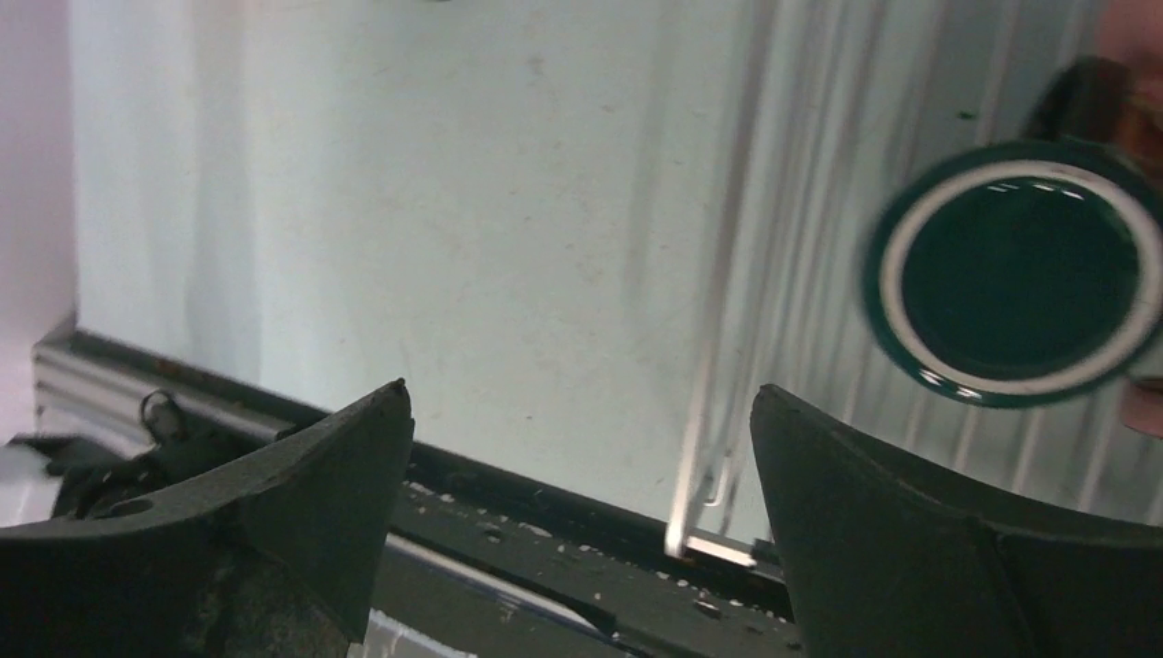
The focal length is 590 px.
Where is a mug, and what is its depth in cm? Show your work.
Pixel: (1011, 273)
Edges: (964, 153), (1123, 372)
Size in the image = √((1123 − 964)² + (372 − 153)²) = 271 px
True size ≈ 7.7 cm
Depth = focal length × true size / size in the image = 590 × 7.7 / 271 = 16.8 cm
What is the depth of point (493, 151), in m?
0.38
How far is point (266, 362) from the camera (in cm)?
49.5
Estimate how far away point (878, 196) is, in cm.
29.9
